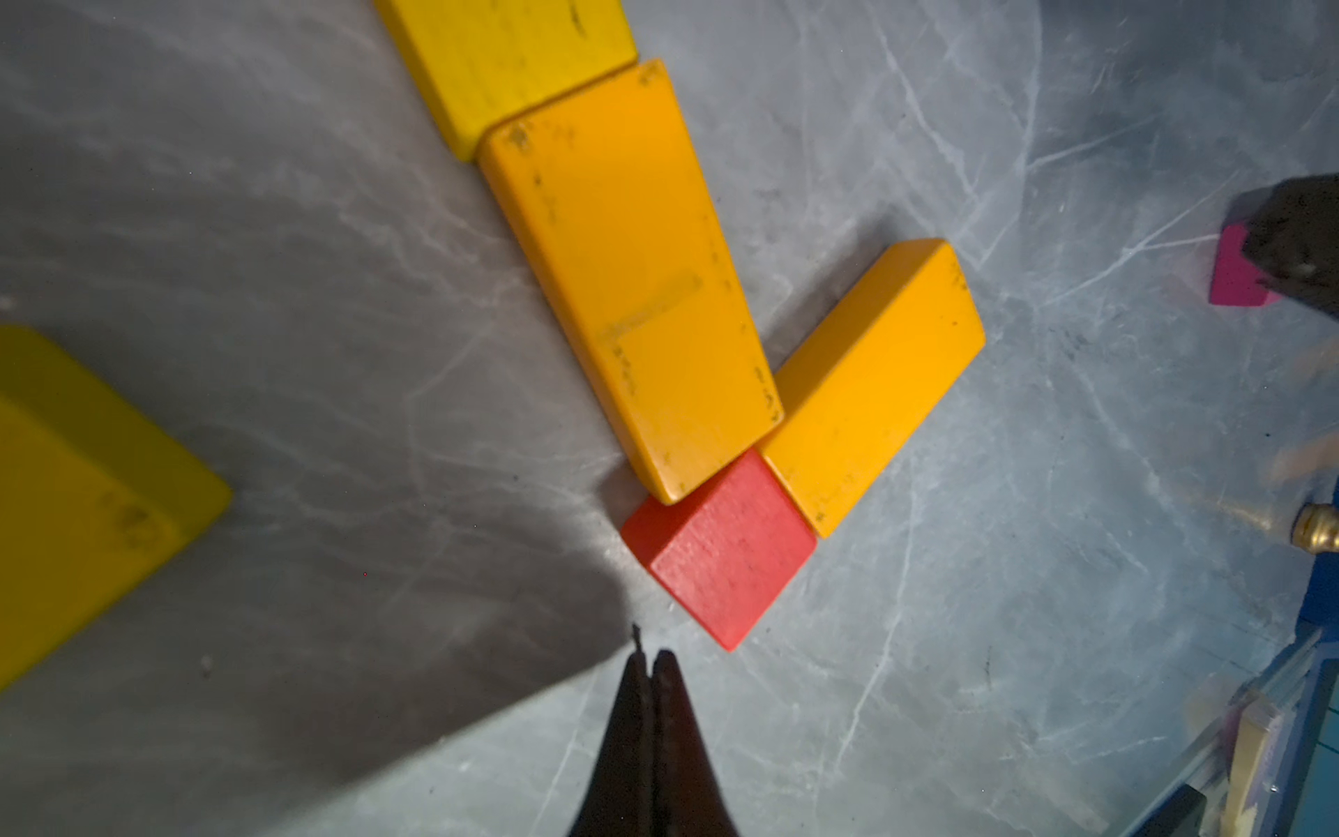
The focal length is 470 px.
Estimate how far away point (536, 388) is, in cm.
8.6
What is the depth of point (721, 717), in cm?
12.2
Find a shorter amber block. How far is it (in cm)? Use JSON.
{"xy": [878, 376], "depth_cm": 10.2}
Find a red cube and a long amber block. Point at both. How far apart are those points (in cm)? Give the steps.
Red cube: at (724, 549), depth: about 9.4 cm
Long amber block: at (631, 275), depth: about 7.5 cm
Gap across the image: about 5.0 cm
Depth gap = 9.4 - 7.5 = 1.9 cm
Straight-line distance = sqrt(gap across the image^2 + depth gap^2) = sqrt(5.0^2 + 1.9^2) = 5.3 cm
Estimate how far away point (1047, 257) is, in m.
0.141
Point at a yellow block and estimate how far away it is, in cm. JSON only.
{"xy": [508, 57], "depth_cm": 6.3}
